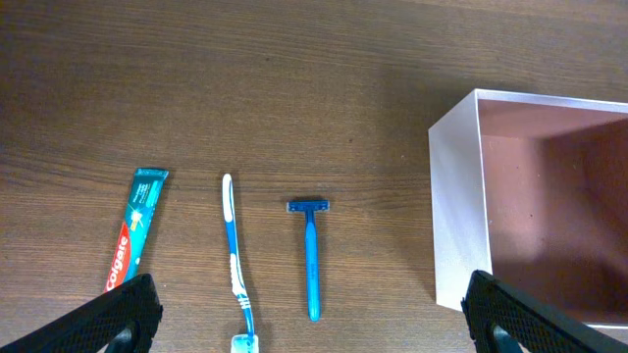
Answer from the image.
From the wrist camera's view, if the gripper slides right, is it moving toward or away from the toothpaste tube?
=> away from
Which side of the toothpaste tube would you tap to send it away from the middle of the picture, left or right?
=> right
